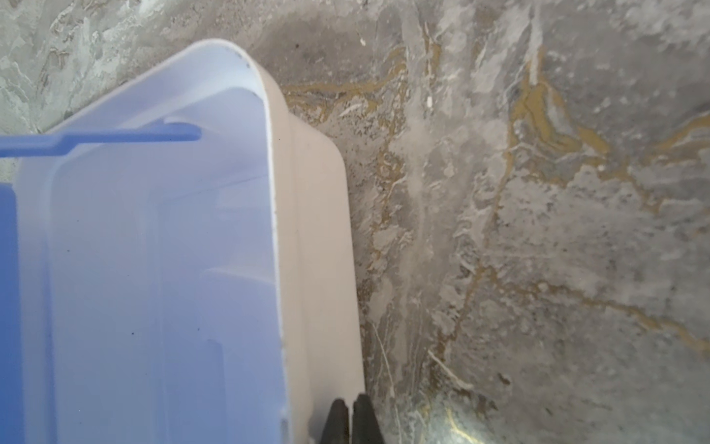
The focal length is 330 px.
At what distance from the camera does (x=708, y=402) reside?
0.085 meters

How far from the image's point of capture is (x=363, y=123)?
13.0cm

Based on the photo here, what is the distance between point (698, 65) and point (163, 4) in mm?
239

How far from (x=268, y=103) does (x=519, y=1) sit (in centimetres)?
8.6

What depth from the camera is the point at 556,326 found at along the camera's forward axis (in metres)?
0.100

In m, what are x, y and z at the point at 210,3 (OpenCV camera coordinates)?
(-0.076, -0.107, 0.171)

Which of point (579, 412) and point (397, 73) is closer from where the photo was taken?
point (579, 412)

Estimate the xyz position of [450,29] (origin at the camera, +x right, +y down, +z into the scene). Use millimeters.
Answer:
(33, -62, 115)

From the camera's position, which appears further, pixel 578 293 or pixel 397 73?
pixel 397 73

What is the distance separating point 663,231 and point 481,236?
45mm

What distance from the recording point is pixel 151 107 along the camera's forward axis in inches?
4.37

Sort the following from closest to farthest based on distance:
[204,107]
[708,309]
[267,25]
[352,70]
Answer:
[708,309]
[204,107]
[352,70]
[267,25]

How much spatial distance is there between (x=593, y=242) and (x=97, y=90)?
292mm

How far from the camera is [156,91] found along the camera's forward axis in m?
0.106

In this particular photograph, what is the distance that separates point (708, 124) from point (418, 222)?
78 mm

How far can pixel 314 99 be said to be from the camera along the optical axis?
0.462 feet

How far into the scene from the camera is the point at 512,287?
0.106 m

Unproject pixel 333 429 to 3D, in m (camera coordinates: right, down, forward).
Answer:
(-0.005, 0.046, 0.078)

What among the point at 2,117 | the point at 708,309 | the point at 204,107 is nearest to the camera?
the point at 708,309

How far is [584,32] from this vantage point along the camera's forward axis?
0.321 ft

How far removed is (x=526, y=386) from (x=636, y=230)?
2.07 inches

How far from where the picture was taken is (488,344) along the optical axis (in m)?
0.108
